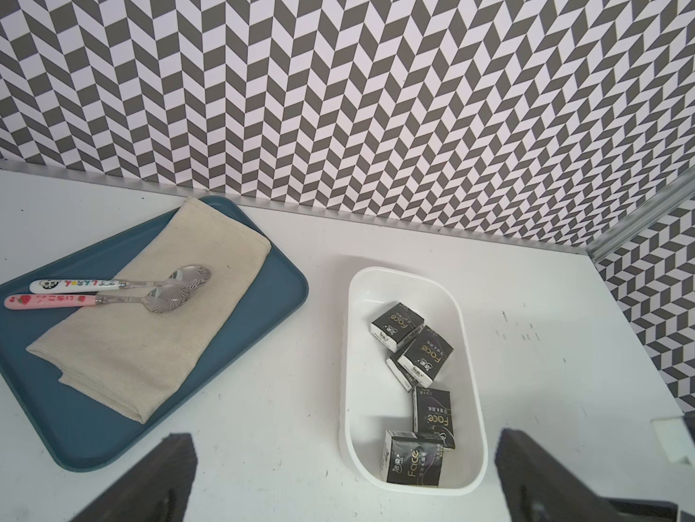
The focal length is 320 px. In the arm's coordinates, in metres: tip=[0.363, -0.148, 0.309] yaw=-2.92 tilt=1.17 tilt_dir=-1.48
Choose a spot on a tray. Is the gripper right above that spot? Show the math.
Tray: pixel (265, 299)
Spot straight below the gripper: (232, 496)
Offset right in the picture ≈ 0.012 m
Offset up in the picture ≈ 0.208 m
Picture right, in the arm's axes = (cos(yaw), sin(yaw)) = (cos(-2.92), sin(-2.92)) = (-0.976, -0.220)
Picture up, in the arm's axes = (-sin(yaw), cos(yaw)) = (0.220, -0.976)
Move = offset right × picture right + offset up × picture up = 0.012 × (-0.976, -0.220) + 0.208 × (0.220, -0.976) = (0.034, -0.206) m
New position = tip + move = (0.363, -0.148) + (0.034, -0.206) = (0.397, -0.354) m
Distance to move = √(0.034² + (-0.206)²) = 0.209 m
Lined up (within 0.02 m)? 0.209 ≥ 0.02, so no
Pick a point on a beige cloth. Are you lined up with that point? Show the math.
Beige cloth: pixel (152, 348)
Spot straight below the gripper: (232, 496)
Offset right in the picture ≈ -0.111 m
Offset up in the picture ≈ 0.126 m
Picture right, in the arm's axes = (cos(yaw), sin(yaw)) = (cos(-2.92), sin(-2.92)) = (-0.976, -0.220)
Picture up, in the arm's axes = (-sin(yaw), cos(yaw)) = (0.220, -0.976)
Move = offset right × picture right + offset up × picture up = -0.111 × (-0.976, -0.220) + 0.126 × (0.220, -0.976) = (0.136, -0.099) m
New position = tip + move = (0.363, -0.148) + (0.136, -0.099) = (0.499, -0.247) m
Distance to move = √(0.136² + (-0.099)²) = 0.168 m
Lined up (within 0.02 m)? 0.168 ≥ 0.02, so no
